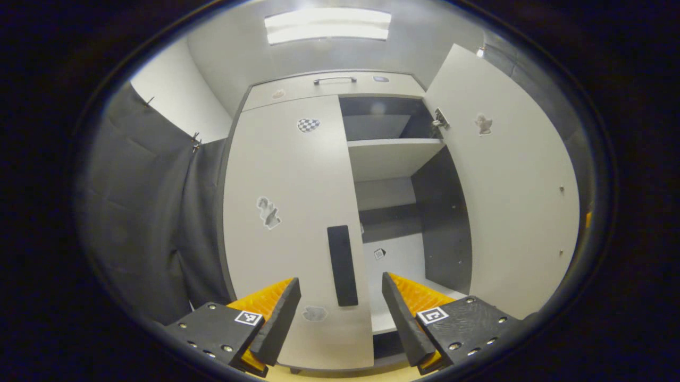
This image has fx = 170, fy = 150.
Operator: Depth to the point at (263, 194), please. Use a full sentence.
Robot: The estimated depth of the point at (263, 194) from the camera is 0.289 m.
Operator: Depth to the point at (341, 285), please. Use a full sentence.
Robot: The estimated depth of the point at (341, 285) from the camera is 0.215 m.
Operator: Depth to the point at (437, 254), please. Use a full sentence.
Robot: The estimated depth of the point at (437, 254) from the camera is 0.459 m.
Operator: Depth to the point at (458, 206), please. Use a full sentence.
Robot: The estimated depth of the point at (458, 206) from the camera is 0.350 m.
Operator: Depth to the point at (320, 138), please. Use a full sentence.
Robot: The estimated depth of the point at (320, 138) from the camera is 0.324 m.
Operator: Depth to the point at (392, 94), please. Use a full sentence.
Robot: The estimated depth of the point at (392, 94) from the camera is 0.376 m.
